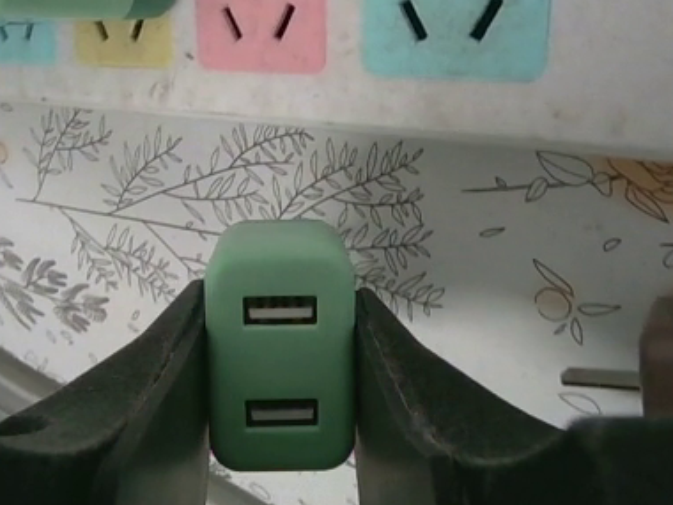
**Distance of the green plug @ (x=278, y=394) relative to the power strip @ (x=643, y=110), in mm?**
74 mm

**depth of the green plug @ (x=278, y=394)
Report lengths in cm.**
12.1 cm

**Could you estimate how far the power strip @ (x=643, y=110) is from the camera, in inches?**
4.2 in

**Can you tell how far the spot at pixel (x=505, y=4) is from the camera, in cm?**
11.3 cm

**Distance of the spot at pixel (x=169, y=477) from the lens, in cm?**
9.5 cm

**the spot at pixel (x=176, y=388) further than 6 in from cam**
no

